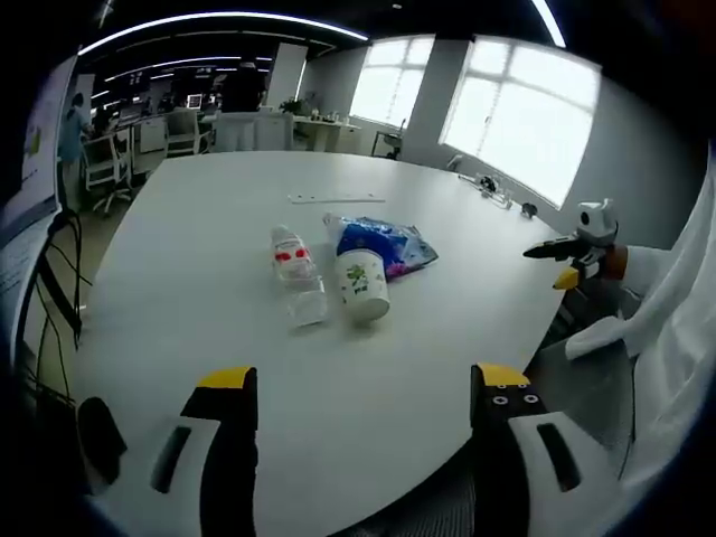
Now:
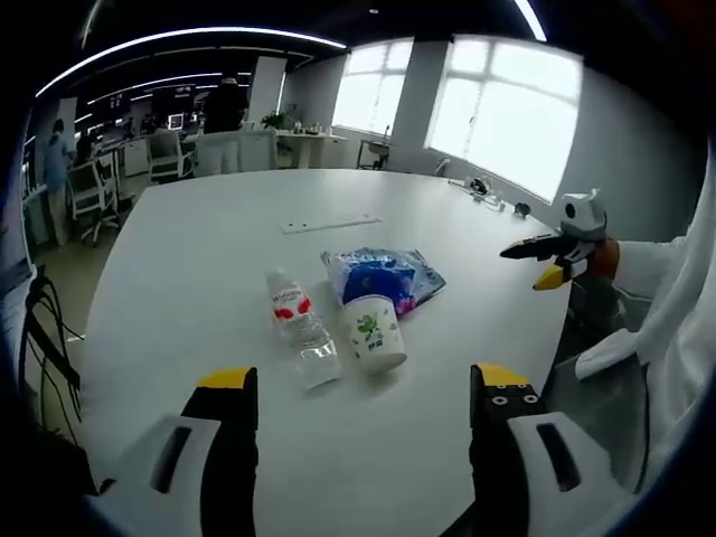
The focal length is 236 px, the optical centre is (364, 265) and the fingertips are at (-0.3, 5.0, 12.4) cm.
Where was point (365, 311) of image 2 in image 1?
[355, 261]
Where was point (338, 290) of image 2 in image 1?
[334, 245]
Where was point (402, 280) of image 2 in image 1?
[395, 246]
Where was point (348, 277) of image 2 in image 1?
[344, 233]
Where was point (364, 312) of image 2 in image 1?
[353, 262]
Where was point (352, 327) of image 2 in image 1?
[342, 275]
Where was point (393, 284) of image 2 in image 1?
[386, 249]
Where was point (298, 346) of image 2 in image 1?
[292, 290]
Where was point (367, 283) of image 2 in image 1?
[361, 244]
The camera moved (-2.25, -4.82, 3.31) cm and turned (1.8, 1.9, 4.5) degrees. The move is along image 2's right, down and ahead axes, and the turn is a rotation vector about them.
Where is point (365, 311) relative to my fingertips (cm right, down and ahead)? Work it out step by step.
In image 1: (355, 261)
Lens distortion: small
Without the rotation = (355, 261) rotated by (-1.8, -1.9, -4.5) degrees = (347, 269)
Disparity in y = 269 - 311 = -42 px
Pixels from centre = 269 - 265 = 4 px
Depth = (focal length · move down - pixels from centre · move ahead) / disparity = (236 · (-4.82) - 4 · 3.31) / (-42) = (-1137.52 - 13.24) / (-42) = -1150.76 / (-42) = 27.4 cm
Right of the camera = (x - centre x) · depth / focal length = (365 - 364) · 27.4 / 236 = 0.1 cm
Down from the camera = (y - centre y) · depth / focal length = (311 - 265) · 27.4 / 236 = 5.3 cm
Offset = (right, down, depth) - fingertips = (0.1, 5.3, 27.4) - (-0.3, 5.0, 12.4) = (0.4, 0.3, 15.0) cm
Would closing now pinch that exact spot? no
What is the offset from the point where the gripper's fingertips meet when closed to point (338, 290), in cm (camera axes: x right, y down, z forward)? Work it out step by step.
In image 1: (334, 245)
Lens distortion: small
Without the rotation = (334, 245) rotated by (-1.8, -1.9, -4.5) degrees = (325, 255)
Disparity in y = 255 - 290 = -35 px
Pixels from centre = 255 - 265 = -10 px
Depth = (focal length · move down - pixels from centre · move ahead) / disparity = (236 · (-4.82) - (-10) · 3.31) / (-35) = (-1137.52 - (-33.1)) / (-35) = -1104.42 / (-35) = 31.6 cm
Right of the camera = (x - centre x) · depth / focal length = (338 - 364) · 31.6 / 236 = -3.5 cm
Down from the camera = (y - centre y) · depth / focal length = (290 - 265) · 31.6 / 236 = 3.3 cm
Offset = (right, down, depth) - fingertips = (-3.5, 3.3, 31.6) - (-0.3, 5.0, 12.4) = (-3.2, -1.7, 19.2) cm
Would closing now pinch that exact spot? no
